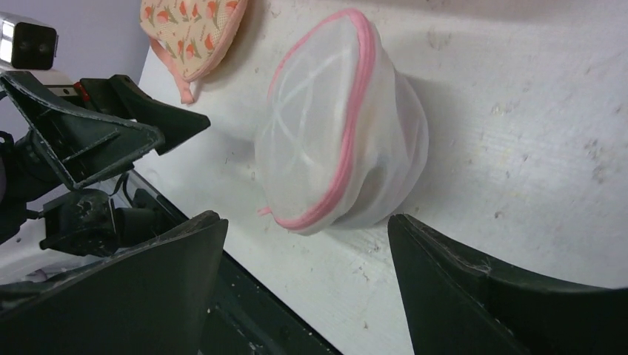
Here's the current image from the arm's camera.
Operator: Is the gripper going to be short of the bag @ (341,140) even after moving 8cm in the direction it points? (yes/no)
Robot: No.
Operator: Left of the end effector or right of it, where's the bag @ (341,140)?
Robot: right
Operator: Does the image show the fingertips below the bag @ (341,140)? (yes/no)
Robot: Yes.
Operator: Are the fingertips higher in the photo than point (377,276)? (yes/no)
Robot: Yes.
